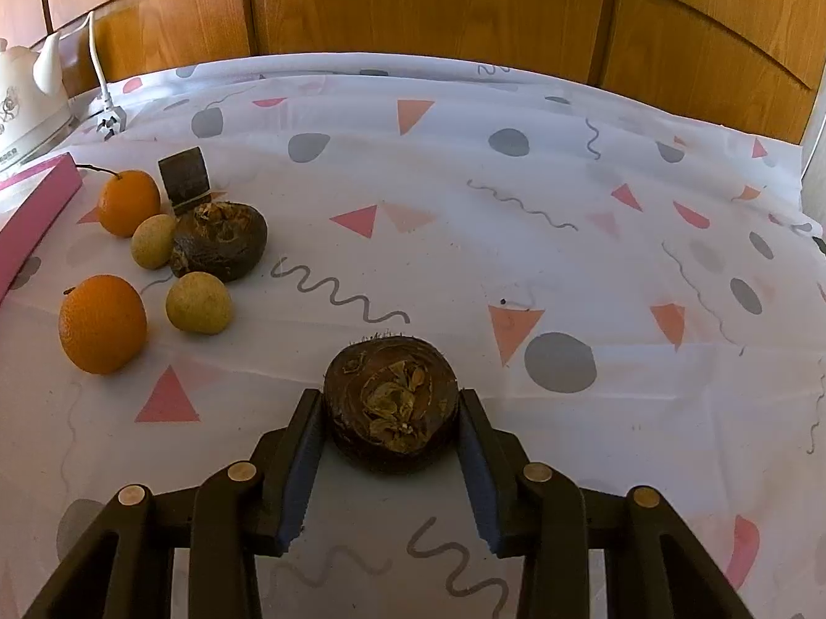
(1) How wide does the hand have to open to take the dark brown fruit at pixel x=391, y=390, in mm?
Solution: 38
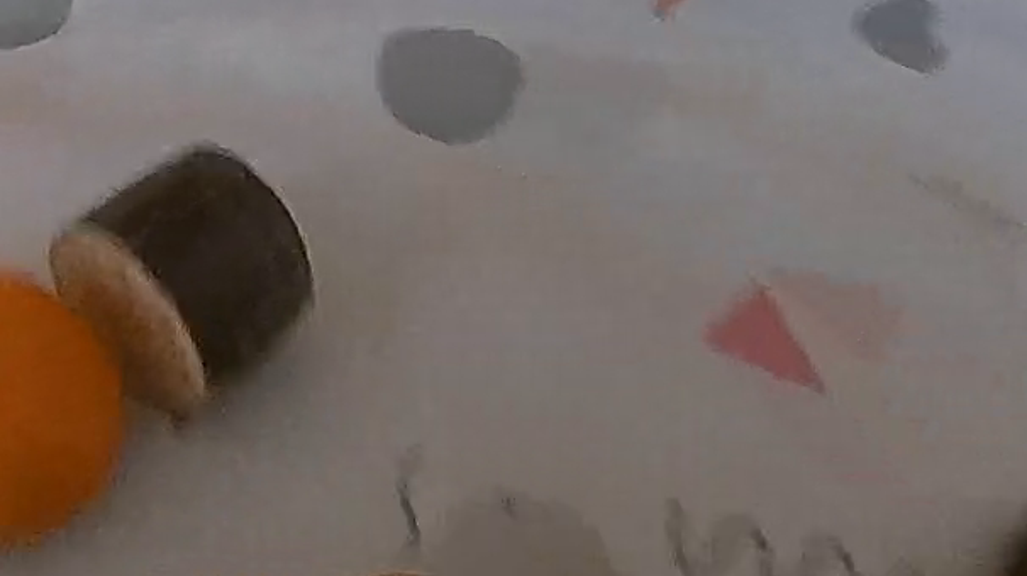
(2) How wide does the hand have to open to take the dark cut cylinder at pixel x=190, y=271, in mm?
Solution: 34
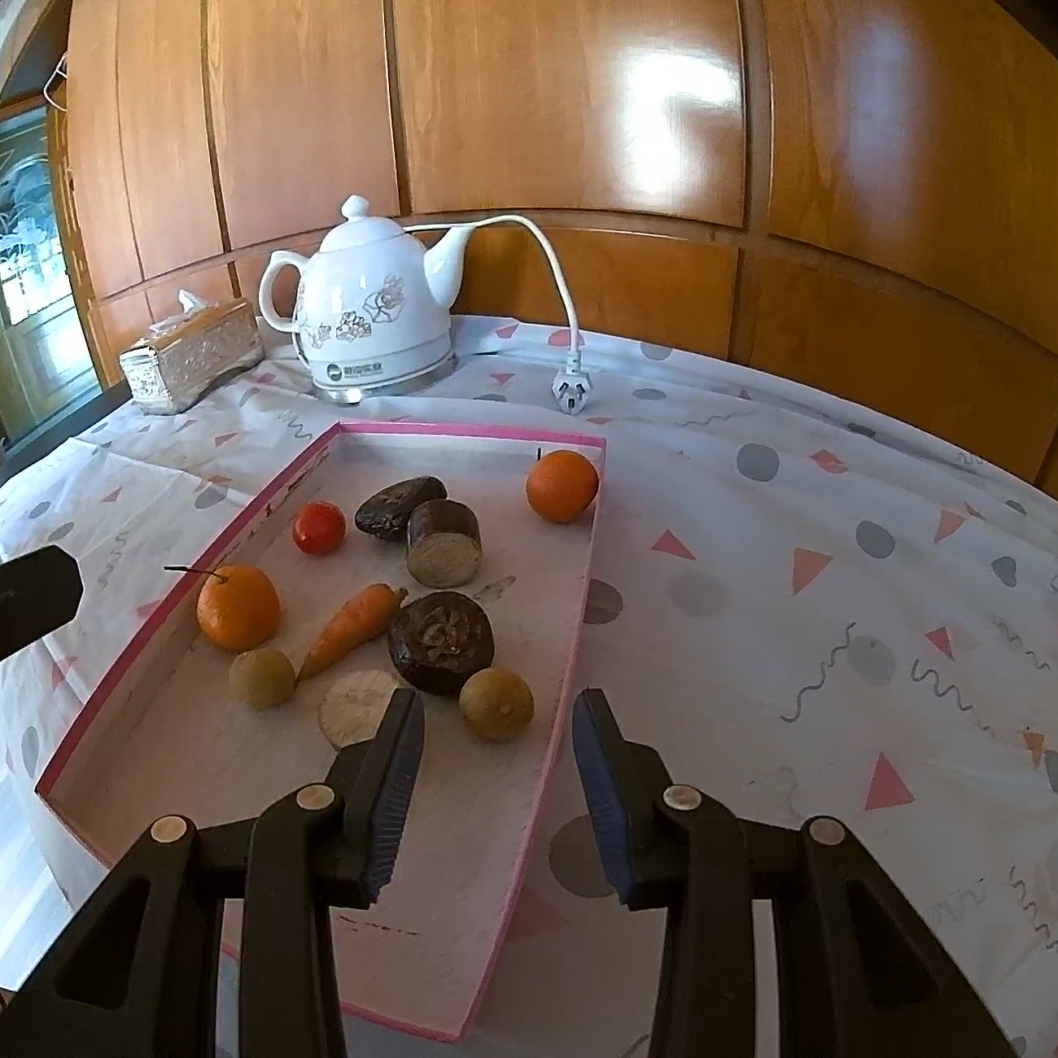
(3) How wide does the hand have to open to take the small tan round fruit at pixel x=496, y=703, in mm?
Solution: 25
